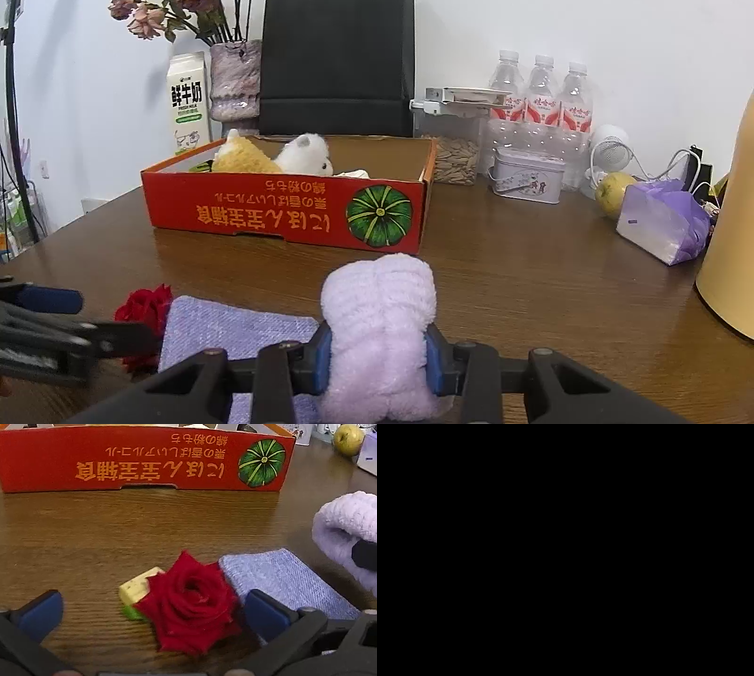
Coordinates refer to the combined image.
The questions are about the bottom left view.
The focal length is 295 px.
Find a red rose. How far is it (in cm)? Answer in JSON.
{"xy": [192, 608], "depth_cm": 14.0}
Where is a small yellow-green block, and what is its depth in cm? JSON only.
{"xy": [136, 588], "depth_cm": 17.8}
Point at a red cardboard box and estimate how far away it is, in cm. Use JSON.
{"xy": [140, 466], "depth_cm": 29.3}
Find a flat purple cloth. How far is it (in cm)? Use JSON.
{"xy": [278, 580], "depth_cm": 17.5}
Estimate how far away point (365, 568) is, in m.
0.163
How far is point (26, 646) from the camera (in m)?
0.071
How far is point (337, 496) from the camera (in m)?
0.349
